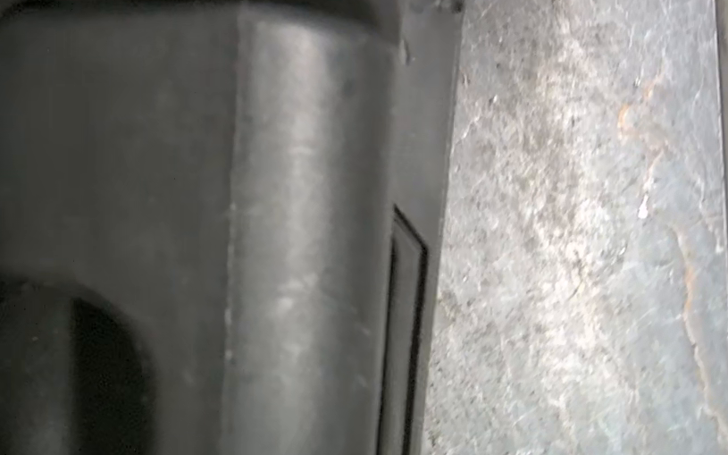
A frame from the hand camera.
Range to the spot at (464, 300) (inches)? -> 11.3
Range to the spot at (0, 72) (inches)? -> 2.2
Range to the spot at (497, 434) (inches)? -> 11.6
